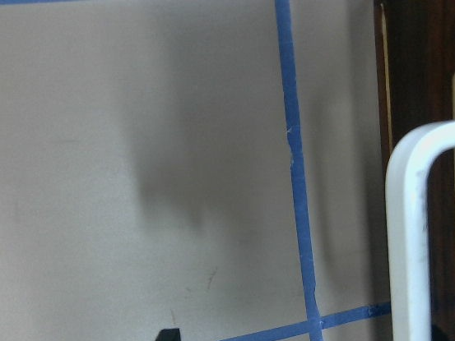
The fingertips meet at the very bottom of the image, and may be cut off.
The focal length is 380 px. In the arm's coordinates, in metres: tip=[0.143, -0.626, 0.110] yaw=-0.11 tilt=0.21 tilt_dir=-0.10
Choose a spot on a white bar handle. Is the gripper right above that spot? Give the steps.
White bar handle: at (414, 155)
Going straight down, the gripper lands at: (251, 263)
Gap right in the picture: about 0.039 m
Gap up in the picture: about 0.075 m
Picture right, in the arm's axes = (cos(yaw), sin(yaw)) = (cos(-0.11), sin(-0.11)) = (0.994, -0.110)
Picture up, in the arm's axes = (-sin(yaw), cos(yaw)) = (0.110, 0.994)
Move = gap right * picture right + gap up * picture up = 0.039 * (0.994, -0.110) + 0.075 * (0.110, 0.994) = (0.047, 0.070) m
New position = tip + move = (0.143, -0.626) + (0.047, 0.070) = (0.190, -0.556) m
Length of the move = sqrt(0.047^2 + 0.070^2) = 0.084 m
Lined up (within 0.02 m)? 0.084 >= 0.02, so no
